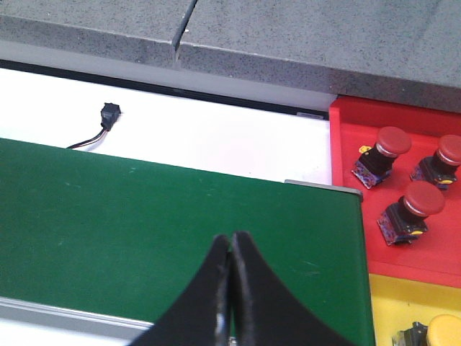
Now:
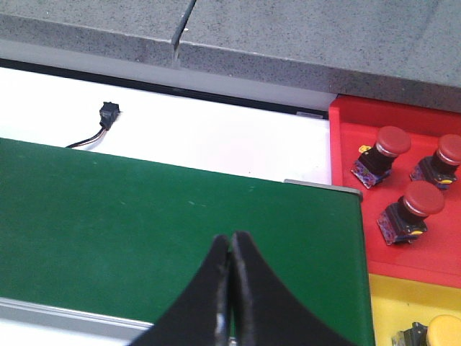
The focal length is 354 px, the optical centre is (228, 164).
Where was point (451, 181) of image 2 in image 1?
[452, 181]
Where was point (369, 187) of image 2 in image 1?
[369, 187]
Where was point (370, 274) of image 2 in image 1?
[370, 274]
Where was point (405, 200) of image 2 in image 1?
[406, 200]
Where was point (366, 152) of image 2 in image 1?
[366, 152]
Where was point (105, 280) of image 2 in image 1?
[106, 280]
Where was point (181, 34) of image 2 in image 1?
[181, 35]
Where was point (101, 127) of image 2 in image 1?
[102, 128]
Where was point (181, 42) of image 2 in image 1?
[181, 43]
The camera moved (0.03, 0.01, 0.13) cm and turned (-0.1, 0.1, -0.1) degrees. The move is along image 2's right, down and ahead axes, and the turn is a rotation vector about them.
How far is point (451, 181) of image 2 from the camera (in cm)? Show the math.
In image 1: (452, 181)
Lens distortion: small
Corrected for the turn = (452, 181) rotated by (0.1, -0.1, 0.1) degrees = (451, 181)
Shift in x = 451 - 451 = 0 px, too small to triangulate
Depth: about 40.9 cm
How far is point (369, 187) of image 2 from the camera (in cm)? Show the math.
In image 1: (369, 187)
Lens distortion: small
Corrected for the turn = (369, 187) rotated by (0.1, -0.1, 0.1) degrees = (368, 187)
Shift in x = 368 - 369 = -1 px, too small to triangulate
Depth: about 43.4 cm
